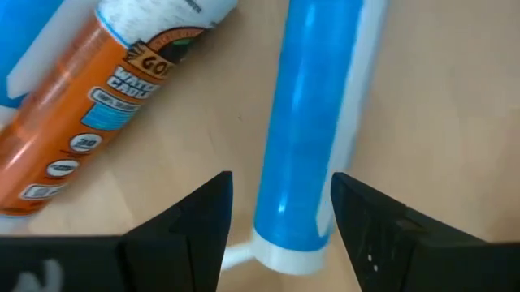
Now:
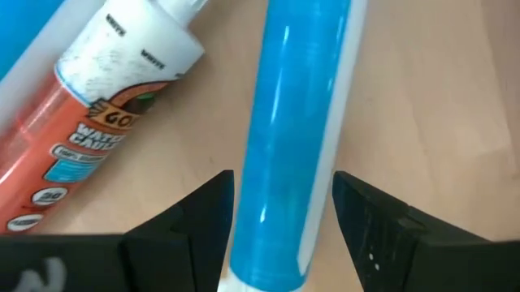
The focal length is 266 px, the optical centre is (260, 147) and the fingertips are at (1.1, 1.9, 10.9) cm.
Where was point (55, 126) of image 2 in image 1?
[95, 67]
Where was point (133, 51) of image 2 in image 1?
out of view
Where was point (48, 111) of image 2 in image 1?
[89, 52]
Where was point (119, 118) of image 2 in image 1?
[154, 64]
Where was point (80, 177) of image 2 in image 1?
[114, 125]
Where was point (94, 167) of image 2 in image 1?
[128, 117]
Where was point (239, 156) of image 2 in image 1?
[265, 116]
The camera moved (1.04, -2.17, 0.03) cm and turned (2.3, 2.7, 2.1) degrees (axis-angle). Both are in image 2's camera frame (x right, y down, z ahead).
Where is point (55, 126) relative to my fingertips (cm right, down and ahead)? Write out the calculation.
In image 1: (95, 67)
Lens distortion: small
Without the rotation = (95, 67) rotated by (-2.3, -2.7, -2.1) degrees = (76, 83)
Disparity in y = 83 - 126 = -43 px
Pixels from centre = 83 - 147 = -64 px
Depth = (focal length * move down - pixels from centre * move ahead) / disparity = (266 * (-2.17) - (-64) * 0.03) / (-43) = (-577.22 - (-1.92)) / (-43) = -575.3 / (-43) = 13.4 cm
Right of the camera: about -10.5 cm
Down from the camera: about -1.1 cm
Offset = (right, down, depth) - fingertips = (-10.5, -1.1, 13.4) - (1.1, 1.9, 10.9) = (-11.6, -3.0, 2.5) cm
Is that point where the fingertips would close? no
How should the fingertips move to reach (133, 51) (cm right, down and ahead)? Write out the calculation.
In image 1: out of view, so can't triangulate
Estimated depth: about 12.3 cm
Right of the camera = (x - centre x) * depth / focal length = (133 - 260) * 12.3 / 266 = -5.9 cm
Down from the camera = (y - centre y) * depth / focal length = (51 - 147) * 12.3 / 266 = -4.4 cm
Offset = (right, down, depth) - fingertips = (-5.9, -4.4, 12.3) - (1.1, 1.9, 10.9) = (-7.0, -6.3, 1.4) cm
Is that point where the fingertips would close? no
